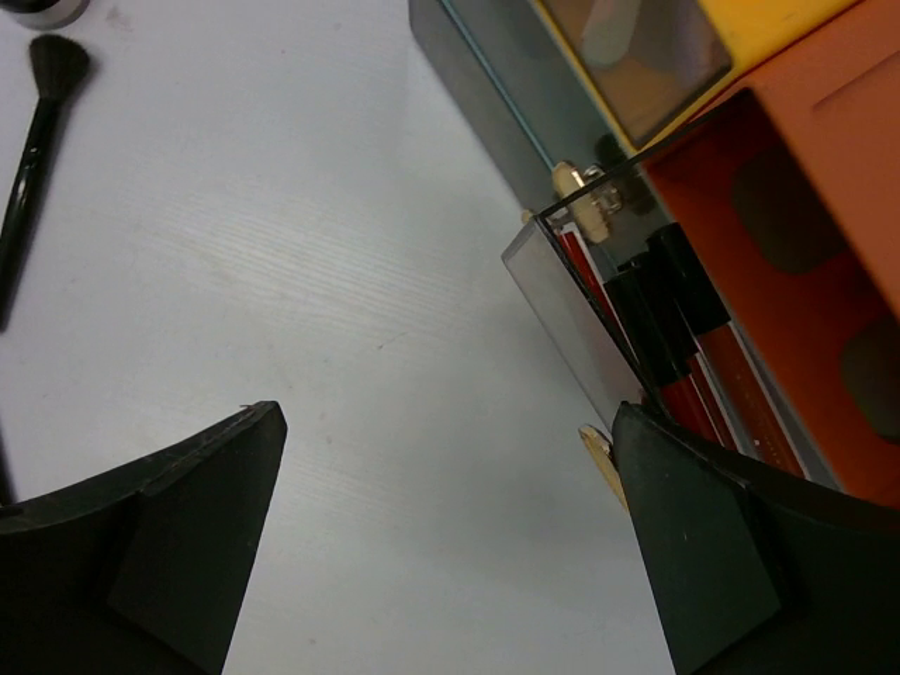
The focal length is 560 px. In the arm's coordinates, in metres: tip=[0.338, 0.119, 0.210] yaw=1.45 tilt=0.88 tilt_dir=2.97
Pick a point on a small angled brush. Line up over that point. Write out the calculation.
Small angled brush: at (61, 62)
Going straight down, the gripper lands at: (433, 374)
Error right in the picture ≈ -0.229 m
Error up in the picture ≈ 0.196 m
Picture right, in the arm's axes = (cos(yaw), sin(yaw)) = (cos(1.45), sin(1.45)) = (0.121, 0.993)
Picture up, in the arm's axes = (-sin(yaw), cos(yaw)) = (-0.993, 0.121)
Move = error right × picture right + error up × picture up = -0.229 × (0.121, 0.993) + 0.196 × (-0.993, 0.121) = (-0.222, -0.204) m
New position = tip + move = (0.338, 0.119) + (-0.222, -0.204) = (0.116, -0.085) m
Length of the move = √((-0.222)² + (-0.204)²) = 0.301 m
Lined up before moving (within 0.02 m)? 0.301 ≥ 0.02, so no
